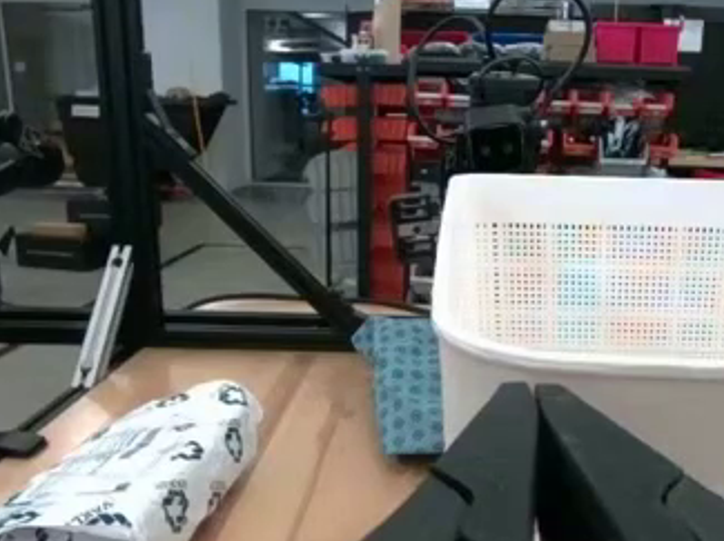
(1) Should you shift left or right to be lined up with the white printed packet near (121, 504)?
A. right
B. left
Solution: B
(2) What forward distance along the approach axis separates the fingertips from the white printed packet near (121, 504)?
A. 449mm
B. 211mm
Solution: B
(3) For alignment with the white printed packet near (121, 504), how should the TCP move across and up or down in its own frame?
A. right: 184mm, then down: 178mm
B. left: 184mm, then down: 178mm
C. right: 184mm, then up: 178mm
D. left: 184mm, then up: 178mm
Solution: B
